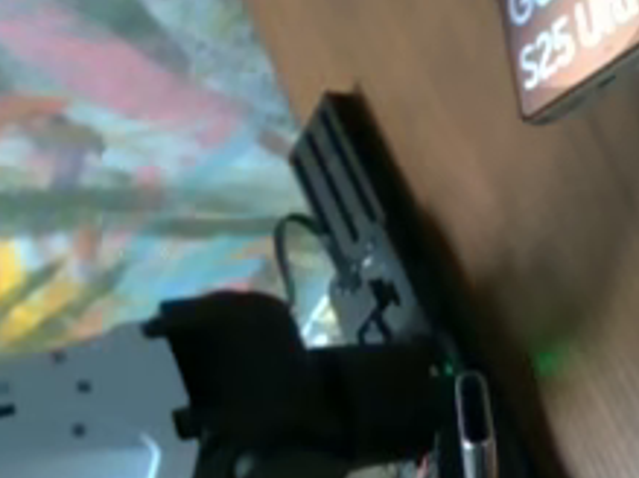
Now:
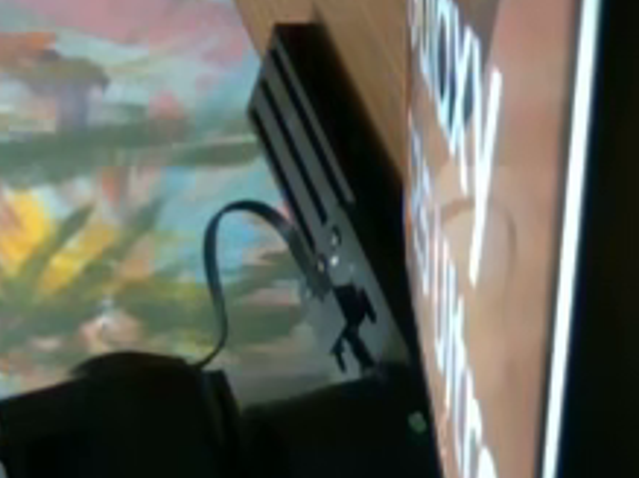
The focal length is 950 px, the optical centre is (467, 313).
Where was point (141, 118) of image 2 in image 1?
[125, 185]
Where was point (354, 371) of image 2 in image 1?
[378, 342]
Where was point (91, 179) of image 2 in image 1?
[68, 236]
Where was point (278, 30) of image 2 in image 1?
[327, 96]
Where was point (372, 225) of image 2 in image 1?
[401, 235]
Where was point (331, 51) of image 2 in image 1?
[369, 116]
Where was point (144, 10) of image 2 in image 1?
[150, 90]
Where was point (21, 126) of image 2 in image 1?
[19, 179]
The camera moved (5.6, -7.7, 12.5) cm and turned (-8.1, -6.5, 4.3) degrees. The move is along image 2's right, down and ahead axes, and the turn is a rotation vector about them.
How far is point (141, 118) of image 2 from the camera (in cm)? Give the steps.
Same point in image 1: (125, 185)
Lens distortion: small
Corrected for the turn = (125, 185) rotated by (8.1, 6.5, -4.3) degrees = (222, 74)
Disparity in x = 222 - 141 = 81 px
Pixels from centre = 222 - 467 = -245 px
Depth = (focal length · move right - pixels from centre · move ahead) / disparity = (950 · 5.6 - (-245) · 12.5) / 81 = (5320 - (-3062.5)) / 81 = 8382.5 / 81 = 103.5 cm
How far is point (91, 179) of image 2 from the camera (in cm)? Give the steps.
Same point in image 1: (68, 236)
Lens distortion: small
Corrected for the turn = (68, 236) rotated by (8.1, 6.5, -4.3) degrees = (174, 130)
Disparity in x = 174 - 91 = 83 px
Pixels from centre = 174 - 467 = -293 px
Depth = (focal length · move right - pixels from centre · move ahead) / disparity = (950 · 5.6 - (-293) · 12.5) / 83 = (5320 - (-3662.5)) / 83 = 8982.5 / 83 = 108.2 cm
